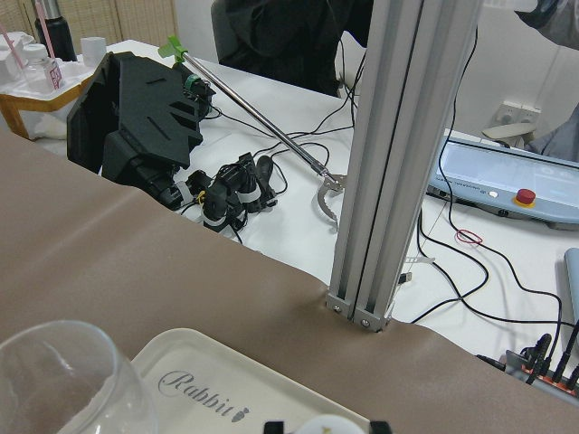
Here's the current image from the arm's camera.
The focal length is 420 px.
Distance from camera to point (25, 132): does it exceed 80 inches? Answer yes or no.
No
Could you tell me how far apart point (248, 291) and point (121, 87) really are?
17.9 inches
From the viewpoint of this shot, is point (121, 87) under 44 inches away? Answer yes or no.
Yes
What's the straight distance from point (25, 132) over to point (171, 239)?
22.5 inches
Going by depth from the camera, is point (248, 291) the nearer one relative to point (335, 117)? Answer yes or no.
Yes
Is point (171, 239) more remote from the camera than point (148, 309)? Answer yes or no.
Yes
